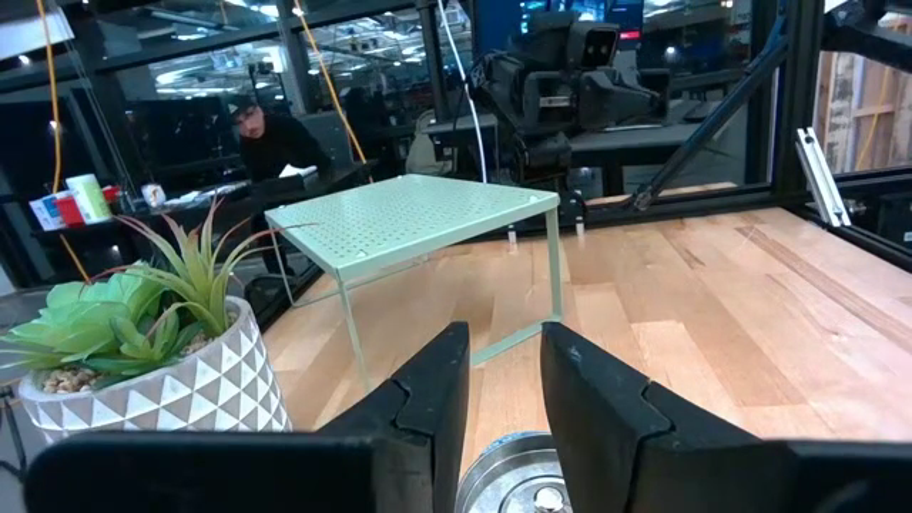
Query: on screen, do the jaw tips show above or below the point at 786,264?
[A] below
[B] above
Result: A
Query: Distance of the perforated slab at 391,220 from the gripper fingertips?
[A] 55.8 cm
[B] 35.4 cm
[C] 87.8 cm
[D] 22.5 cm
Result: B
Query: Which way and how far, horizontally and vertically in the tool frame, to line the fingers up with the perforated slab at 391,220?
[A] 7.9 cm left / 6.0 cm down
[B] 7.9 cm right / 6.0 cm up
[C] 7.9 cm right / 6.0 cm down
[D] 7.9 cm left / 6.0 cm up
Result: A
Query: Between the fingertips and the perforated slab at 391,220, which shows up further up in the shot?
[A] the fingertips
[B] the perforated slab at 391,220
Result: B
